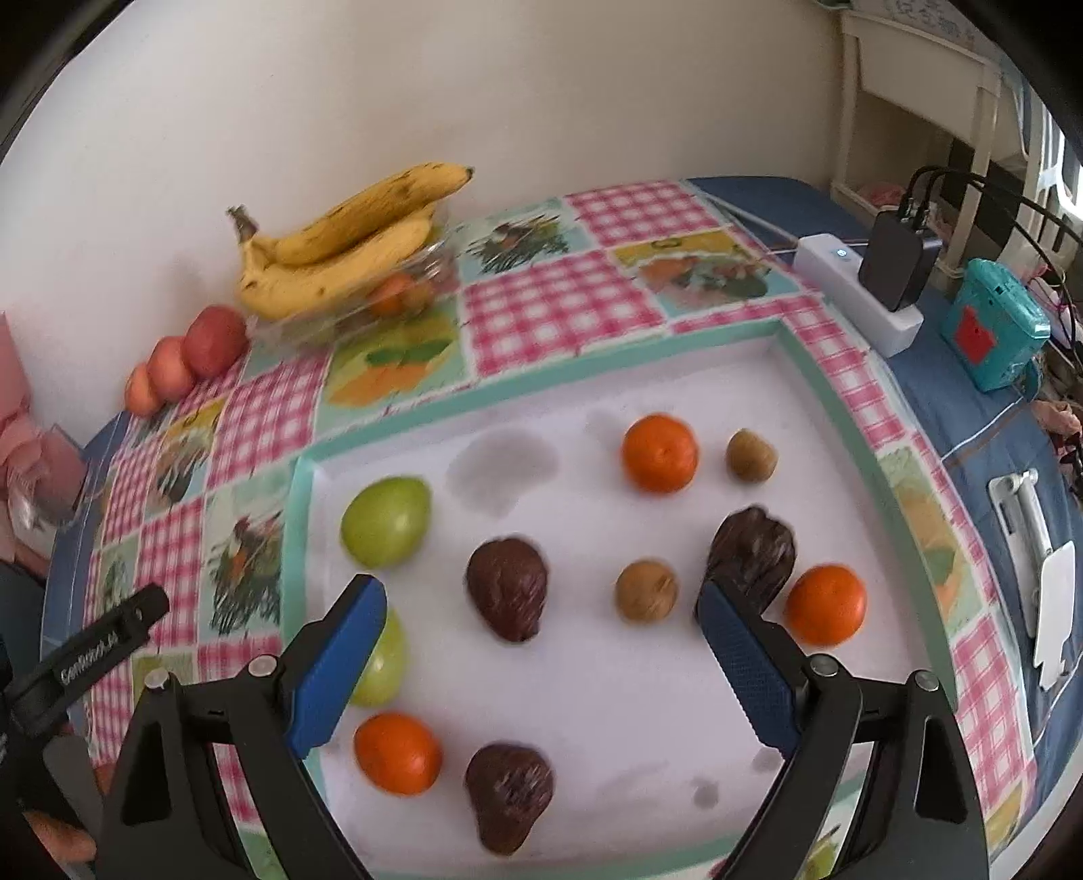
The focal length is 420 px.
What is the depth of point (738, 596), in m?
0.092
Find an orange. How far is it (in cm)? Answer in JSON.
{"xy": [660, 450], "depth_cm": 16.8}
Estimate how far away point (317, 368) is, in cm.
29.2
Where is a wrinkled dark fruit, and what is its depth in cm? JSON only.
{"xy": [509, 780], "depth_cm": 11.4}
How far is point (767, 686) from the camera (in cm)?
6.7
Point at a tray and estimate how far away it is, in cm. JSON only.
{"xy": [663, 771], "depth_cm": 12.8}
